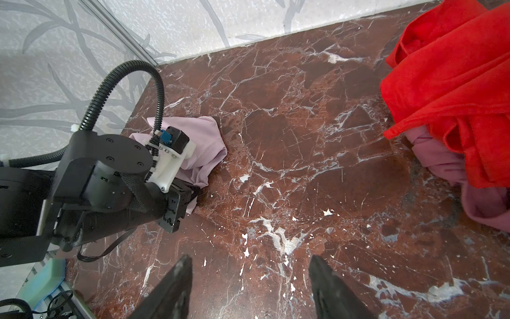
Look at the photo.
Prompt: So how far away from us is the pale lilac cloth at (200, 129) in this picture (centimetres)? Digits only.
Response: 40.4

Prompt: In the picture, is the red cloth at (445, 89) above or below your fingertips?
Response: Above.

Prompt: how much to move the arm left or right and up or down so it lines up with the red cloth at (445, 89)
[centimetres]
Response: 21.2 to the right; 6.6 up

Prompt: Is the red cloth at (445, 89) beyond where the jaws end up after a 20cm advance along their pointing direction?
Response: Nope.

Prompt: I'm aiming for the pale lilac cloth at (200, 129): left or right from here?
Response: left

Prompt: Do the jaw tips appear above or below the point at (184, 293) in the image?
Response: Above.

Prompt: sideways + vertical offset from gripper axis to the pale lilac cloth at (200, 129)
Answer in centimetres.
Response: 10.2 to the left; 3.4 down

